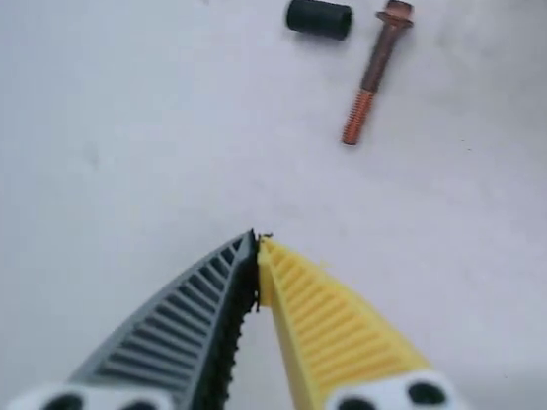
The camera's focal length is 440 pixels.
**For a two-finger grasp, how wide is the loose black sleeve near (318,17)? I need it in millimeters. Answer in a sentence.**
The span of the loose black sleeve near (318,17) from edge to edge is 18mm.

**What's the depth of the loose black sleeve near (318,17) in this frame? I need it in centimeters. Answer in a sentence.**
Relative to the camera, the loose black sleeve near (318,17) sits at a depth of 24.2cm.

